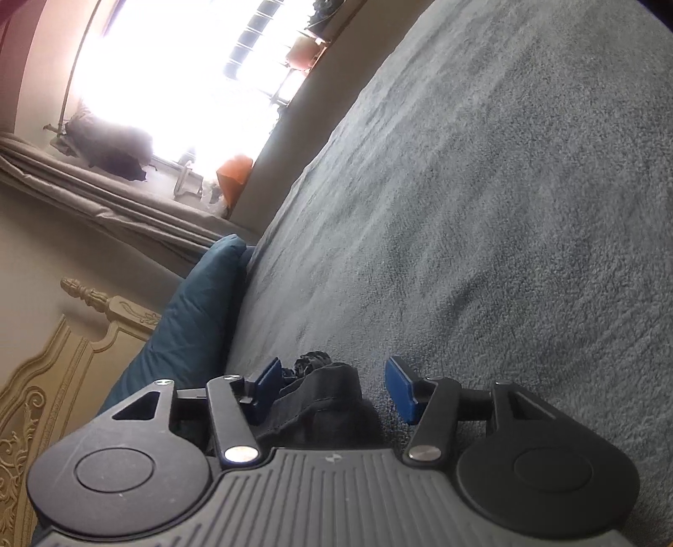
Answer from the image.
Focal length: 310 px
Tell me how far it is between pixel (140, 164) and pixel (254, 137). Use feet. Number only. 2.6
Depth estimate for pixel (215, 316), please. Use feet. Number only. 2.2
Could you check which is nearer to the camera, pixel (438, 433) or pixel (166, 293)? pixel (438, 433)
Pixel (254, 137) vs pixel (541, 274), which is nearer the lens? pixel (541, 274)
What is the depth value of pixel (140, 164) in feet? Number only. 5.0
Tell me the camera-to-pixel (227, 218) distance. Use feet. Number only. 5.2
